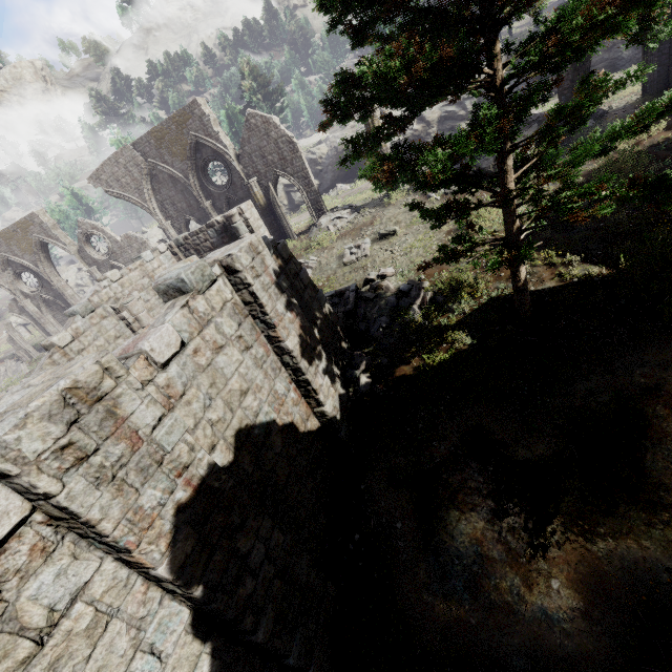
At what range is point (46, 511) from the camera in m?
3.02

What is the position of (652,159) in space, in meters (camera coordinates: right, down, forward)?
(10.58, -5.91, 11.23)

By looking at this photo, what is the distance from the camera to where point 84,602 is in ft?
10.5

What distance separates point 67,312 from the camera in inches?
507

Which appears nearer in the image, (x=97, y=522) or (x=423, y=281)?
(x=97, y=522)

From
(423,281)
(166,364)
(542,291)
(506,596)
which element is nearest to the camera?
(166,364)

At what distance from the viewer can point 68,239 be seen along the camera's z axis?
26.3 meters

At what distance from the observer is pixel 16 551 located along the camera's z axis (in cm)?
284

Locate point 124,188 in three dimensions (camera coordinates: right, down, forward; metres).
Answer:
(-14.84, -10.35, 23.56)

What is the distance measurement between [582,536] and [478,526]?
1646mm

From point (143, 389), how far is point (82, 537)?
148 cm

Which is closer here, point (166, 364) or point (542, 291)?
point (166, 364)

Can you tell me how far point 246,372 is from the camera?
6.19m

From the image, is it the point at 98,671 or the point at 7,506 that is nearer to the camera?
the point at 7,506

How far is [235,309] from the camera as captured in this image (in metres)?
6.35

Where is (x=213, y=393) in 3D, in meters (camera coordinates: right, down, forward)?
(-1.94, 0.91, 5.32)

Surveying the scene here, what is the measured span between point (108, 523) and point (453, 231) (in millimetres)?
14419

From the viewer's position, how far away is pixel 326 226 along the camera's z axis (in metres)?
20.7

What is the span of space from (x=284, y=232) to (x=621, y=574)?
22.5 metres

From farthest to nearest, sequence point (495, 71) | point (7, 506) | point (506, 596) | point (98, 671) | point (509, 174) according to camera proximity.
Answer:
point (509, 174) → point (495, 71) → point (506, 596) → point (98, 671) → point (7, 506)

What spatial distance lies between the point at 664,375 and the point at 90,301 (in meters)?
17.8

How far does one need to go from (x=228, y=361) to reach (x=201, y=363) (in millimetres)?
632

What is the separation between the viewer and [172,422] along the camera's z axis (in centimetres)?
403
